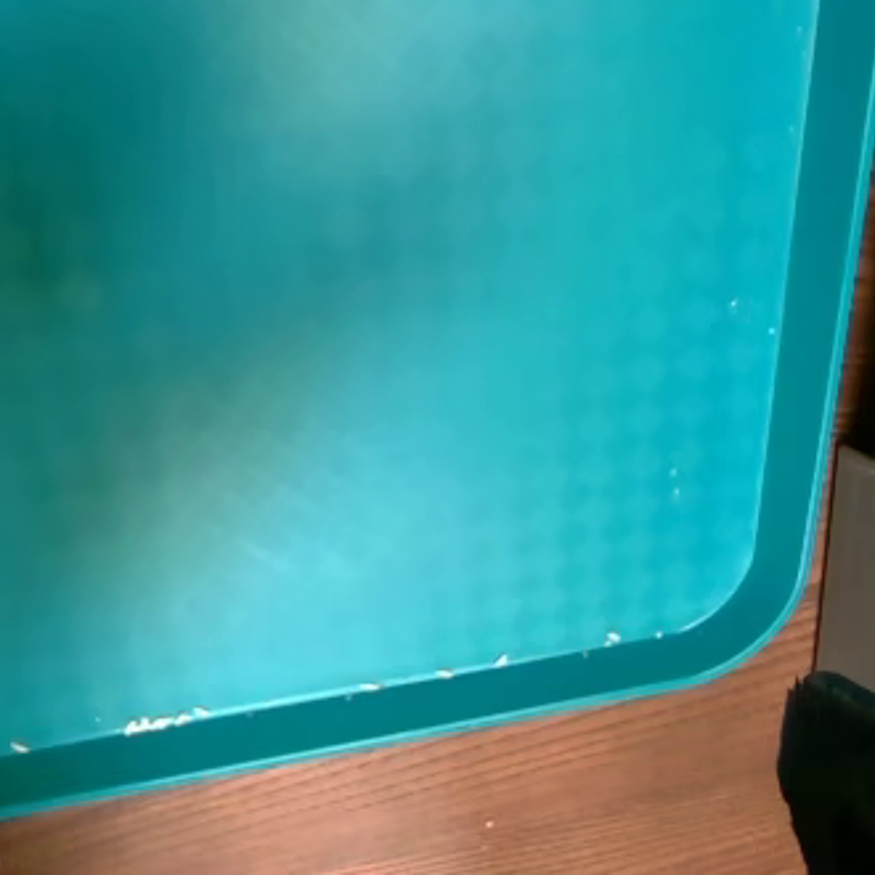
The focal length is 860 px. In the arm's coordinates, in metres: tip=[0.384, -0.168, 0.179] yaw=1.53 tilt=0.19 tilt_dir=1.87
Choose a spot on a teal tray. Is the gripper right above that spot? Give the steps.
Teal tray: pixel (186, 295)
Going straight down, the gripper lands at: (266, 284)
Offset right in the image ≈ -0.024 m
Offset up in the image ≈ -0.003 m
Image right, in the arm's axes = (cos(yaw), sin(yaw)) = (cos(1.53), sin(1.53)) = (0.041, 0.999)
Image up, in the arm's axes = (-sin(yaw), cos(yaw)) = (-0.999, 0.041)
Move = offset right × image right + offset up × image up = -0.024 × (0.041, 0.999) + (-0.003) × (-0.999, 0.041) = (0.002, -0.024) m
New position = tip + move = (0.384, -0.168) + (0.002, -0.024) = (0.386, -0.192) m
Length of the move = √(0.002² + (-0.024)²) = 0.024 m
Lined up (within 0.02 m)? 0.024 ≥ 0.02, so no
